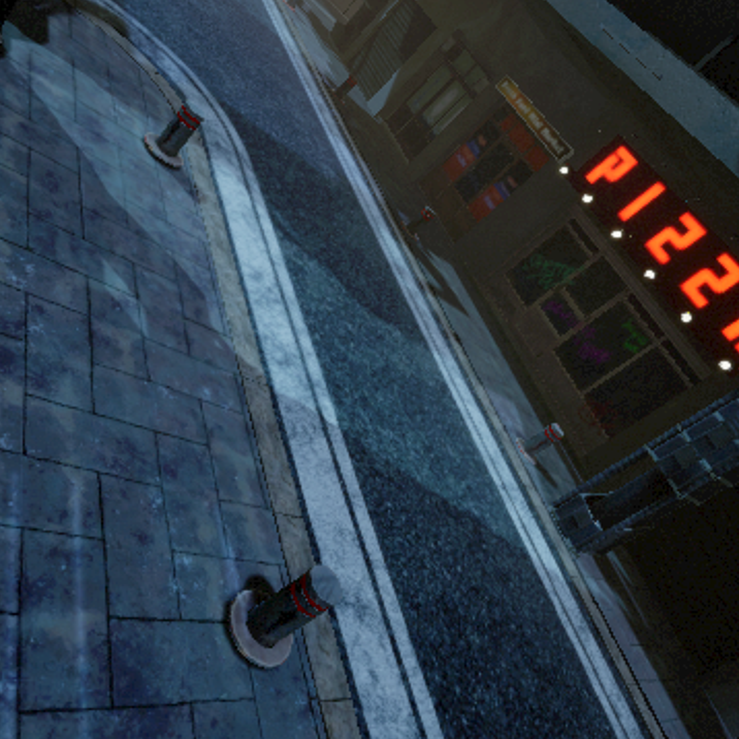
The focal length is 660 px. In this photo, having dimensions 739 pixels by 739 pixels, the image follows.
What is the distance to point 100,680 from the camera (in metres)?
2.92

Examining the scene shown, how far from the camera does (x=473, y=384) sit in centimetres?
963

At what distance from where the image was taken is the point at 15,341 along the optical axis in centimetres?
377

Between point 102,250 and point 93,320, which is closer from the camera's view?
point 93,320

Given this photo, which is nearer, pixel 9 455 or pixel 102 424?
pixel 9 455

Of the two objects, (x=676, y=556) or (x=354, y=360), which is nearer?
(x=354, y=360)

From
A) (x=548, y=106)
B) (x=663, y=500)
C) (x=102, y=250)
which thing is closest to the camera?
(x=102, y=250)

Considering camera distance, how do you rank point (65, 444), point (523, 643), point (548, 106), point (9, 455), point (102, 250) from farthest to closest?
point (548, 106), point (523, 643), point (102, 250), point (65, 444), point (9, 455)

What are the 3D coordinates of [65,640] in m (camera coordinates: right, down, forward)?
(-1.38, 1.23, 2.91)

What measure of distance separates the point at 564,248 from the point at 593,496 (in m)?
5.85

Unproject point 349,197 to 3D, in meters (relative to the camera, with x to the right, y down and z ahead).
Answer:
(-0.34, -2.86, 11.04)

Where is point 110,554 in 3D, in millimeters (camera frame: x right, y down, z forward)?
(-1349, 960, 3363)

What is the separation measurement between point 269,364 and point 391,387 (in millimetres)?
1973

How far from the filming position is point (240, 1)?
1428 centimetres

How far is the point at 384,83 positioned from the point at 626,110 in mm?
8028

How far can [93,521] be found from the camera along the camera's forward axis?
3.41m

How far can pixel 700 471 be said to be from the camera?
7.62 m

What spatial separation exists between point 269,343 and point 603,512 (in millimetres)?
5139

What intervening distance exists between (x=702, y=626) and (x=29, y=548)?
9002mm

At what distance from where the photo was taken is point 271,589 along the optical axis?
4072mm

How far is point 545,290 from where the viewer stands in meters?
12.8

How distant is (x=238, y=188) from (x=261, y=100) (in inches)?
148

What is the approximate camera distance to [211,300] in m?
5.70
